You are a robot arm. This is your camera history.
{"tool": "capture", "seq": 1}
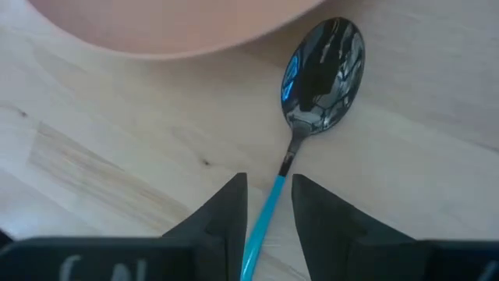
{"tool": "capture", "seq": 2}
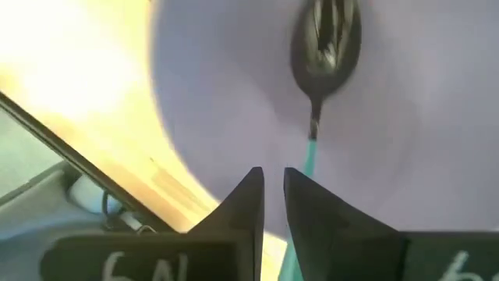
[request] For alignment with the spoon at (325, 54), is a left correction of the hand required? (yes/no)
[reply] no
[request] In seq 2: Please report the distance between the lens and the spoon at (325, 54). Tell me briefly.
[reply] Roughly 5.7 in from the viewpoint.
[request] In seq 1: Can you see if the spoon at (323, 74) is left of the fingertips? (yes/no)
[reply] no
